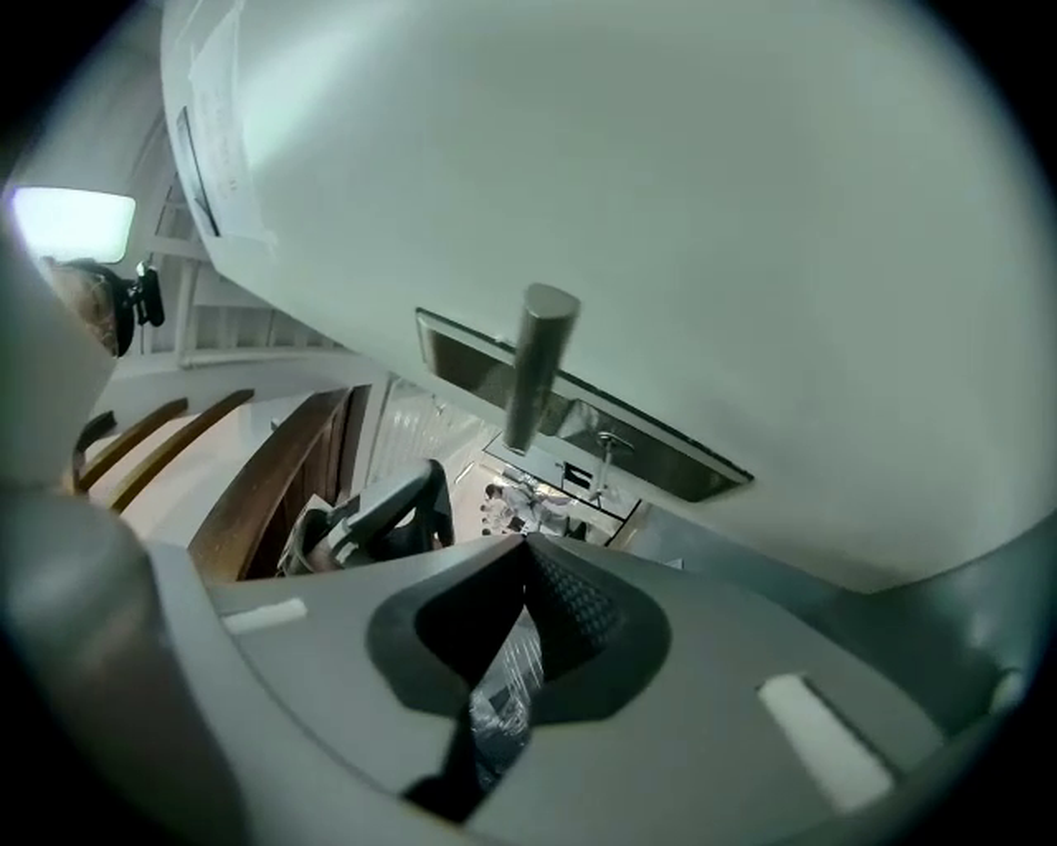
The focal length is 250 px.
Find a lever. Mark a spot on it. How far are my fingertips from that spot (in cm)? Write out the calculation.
Where the fingertips would meet: pixel (514, 535), depth ~ 10.7 cm
Lever: pixel (537, 369), depth ~ 10.8 cm
Forward = object depth - fingertip depth = 10.8 - 10.7 = 0.1 cm
Right of the fingertips ~ 1.0 cm
Down from the fingertips ~ -7.4 cm
Straight-line distance = sqrt(forward**2 + right**2 + down**2) = sqrt(0.1**2 + 1.0**2 + (-7.4)**2) = 7.5 cm
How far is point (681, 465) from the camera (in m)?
0.19
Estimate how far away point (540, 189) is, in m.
0.10
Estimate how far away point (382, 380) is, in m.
1.85
